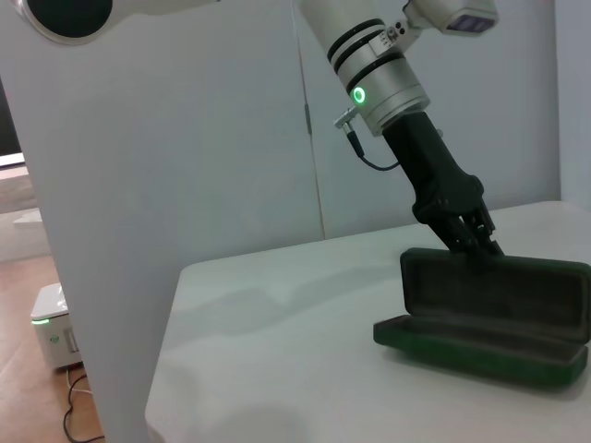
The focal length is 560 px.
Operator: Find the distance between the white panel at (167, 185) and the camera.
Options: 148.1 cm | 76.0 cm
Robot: 76.0 cm
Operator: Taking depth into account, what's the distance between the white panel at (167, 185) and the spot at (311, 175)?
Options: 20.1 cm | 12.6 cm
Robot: 20.1 cm
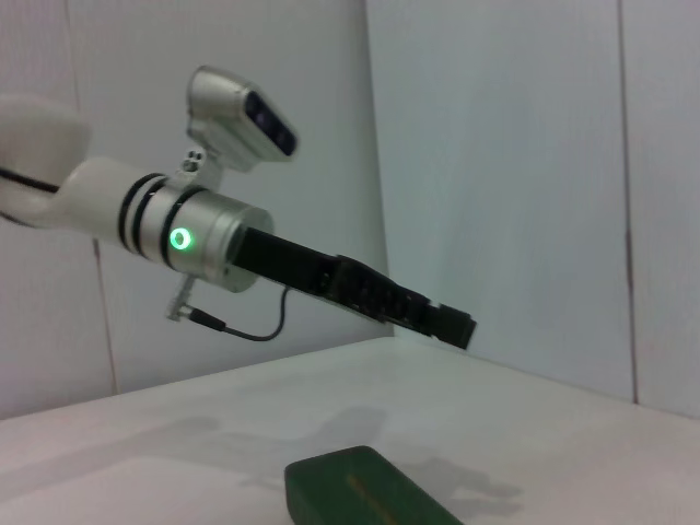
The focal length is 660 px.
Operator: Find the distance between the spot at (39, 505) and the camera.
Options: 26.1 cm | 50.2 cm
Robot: 50.2 cm
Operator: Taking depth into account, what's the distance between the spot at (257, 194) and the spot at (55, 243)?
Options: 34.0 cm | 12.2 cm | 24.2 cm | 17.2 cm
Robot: 24.2 cm
